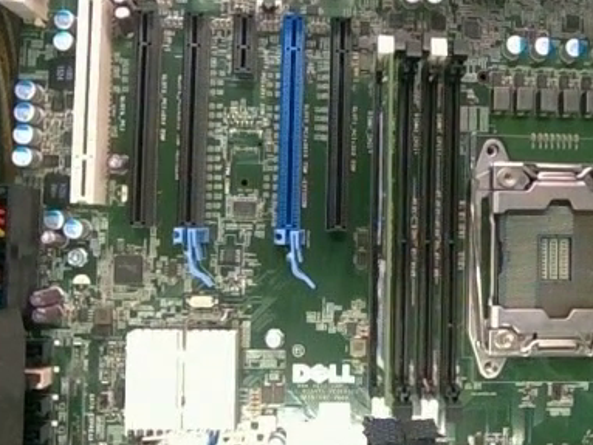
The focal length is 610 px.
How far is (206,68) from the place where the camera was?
0.266 meters

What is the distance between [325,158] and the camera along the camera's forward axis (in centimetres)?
26.5

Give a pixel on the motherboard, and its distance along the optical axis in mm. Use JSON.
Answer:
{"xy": [251, 168], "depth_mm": 267}

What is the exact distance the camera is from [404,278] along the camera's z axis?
0.261 meters

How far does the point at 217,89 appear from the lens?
26.8cm

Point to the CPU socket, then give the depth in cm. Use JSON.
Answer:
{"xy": [559, 259], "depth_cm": 25.6}

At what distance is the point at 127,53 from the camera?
27.1 cm

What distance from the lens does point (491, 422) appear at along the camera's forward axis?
259 mm

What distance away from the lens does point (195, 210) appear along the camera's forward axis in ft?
0.861

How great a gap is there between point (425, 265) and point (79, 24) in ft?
0.571

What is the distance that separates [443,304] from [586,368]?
7.1 cm

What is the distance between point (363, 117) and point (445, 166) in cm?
4.2

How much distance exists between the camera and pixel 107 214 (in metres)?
0.270

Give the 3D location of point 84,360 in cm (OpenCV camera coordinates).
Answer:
(-8.8, 5.8, 26.9)

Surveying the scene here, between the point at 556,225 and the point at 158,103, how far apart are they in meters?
0.180

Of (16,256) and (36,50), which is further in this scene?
(36,50)

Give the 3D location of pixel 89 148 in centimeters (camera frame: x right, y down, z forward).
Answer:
(-8.2, -3.0, 25.6)
